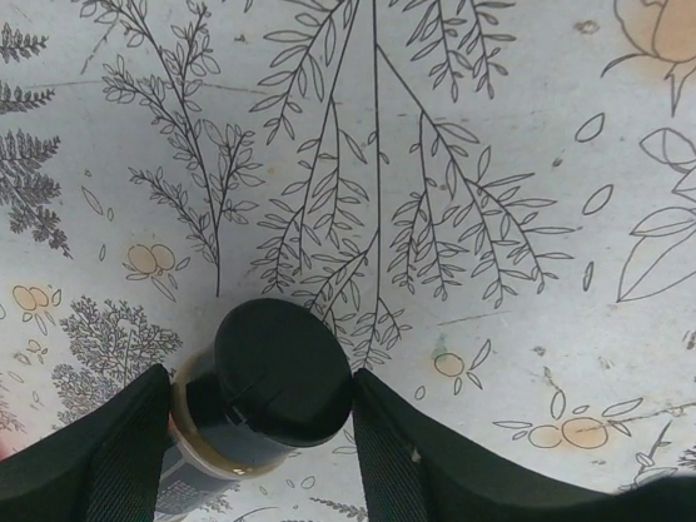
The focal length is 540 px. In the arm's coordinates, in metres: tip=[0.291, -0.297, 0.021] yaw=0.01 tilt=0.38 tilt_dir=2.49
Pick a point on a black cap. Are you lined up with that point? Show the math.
Black cap: at (284, 374)
Where the gripper would land: (262, 373)
Offset right in the picture ≈ 0.010 m
Offset up in the picture ≈ 0.012 m
Picture right, in the arm's axes = (cos(yaw), sin(yaw)) = (cos(0.01), sin(0.01)) = (1.000, 0.010)
Picture up, in the arm's axes = (-sin(yaw), cos(yaw)) = (-0.010, 1.000)
Move = offset right × picture right + offset up × picture up = 0.010 × (1.000, 0.010) + 0.012 × (-0.010, 1.000) = (0.010, 0.012) m
Target = tip + move = (0.291, -0.297) + (0.010, 0.012) = (0.301, -0.285) m
Distance to move = √(0.010² + 0.012²) = 0.016 m
Lined up (within 0.02 m)? 0.016 < 0.02, so yes
